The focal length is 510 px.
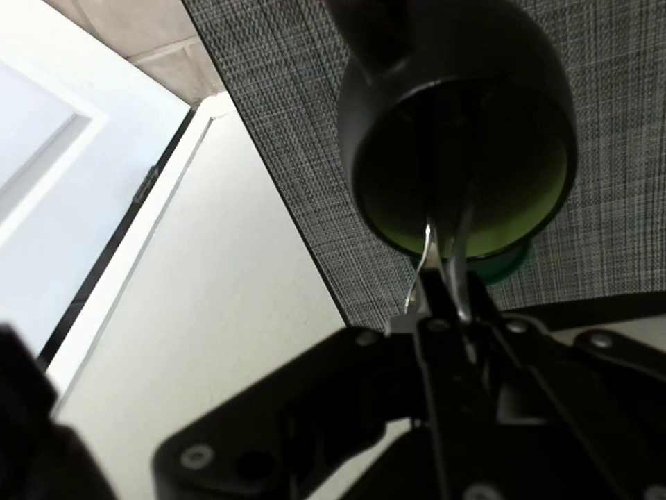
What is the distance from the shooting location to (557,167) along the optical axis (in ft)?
0.615

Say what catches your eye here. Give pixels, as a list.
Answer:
- silver spoon (460, 243)

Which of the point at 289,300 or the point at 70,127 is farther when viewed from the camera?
the point at 70,127

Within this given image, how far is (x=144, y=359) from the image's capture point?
0.612 metres

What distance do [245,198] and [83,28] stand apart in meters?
0.563

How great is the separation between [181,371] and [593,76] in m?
0.489

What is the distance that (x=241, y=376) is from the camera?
0.533 metres

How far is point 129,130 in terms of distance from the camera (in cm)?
100.3

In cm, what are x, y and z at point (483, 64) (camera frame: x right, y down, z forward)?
(4.7, -5.8, 15.8)

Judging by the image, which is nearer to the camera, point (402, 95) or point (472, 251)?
point (402, 95)

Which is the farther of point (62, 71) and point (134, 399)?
point (62, 71)

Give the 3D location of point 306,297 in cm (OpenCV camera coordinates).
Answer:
(-2.9, 5.4, 57.9)

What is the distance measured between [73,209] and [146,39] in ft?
1.338

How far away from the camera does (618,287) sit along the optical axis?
37.8 cm

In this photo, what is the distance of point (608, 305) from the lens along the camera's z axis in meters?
0.397

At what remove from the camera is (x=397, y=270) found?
387 millimetres

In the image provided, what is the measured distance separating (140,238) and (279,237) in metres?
0.268

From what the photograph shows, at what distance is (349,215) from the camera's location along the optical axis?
0.352 meters
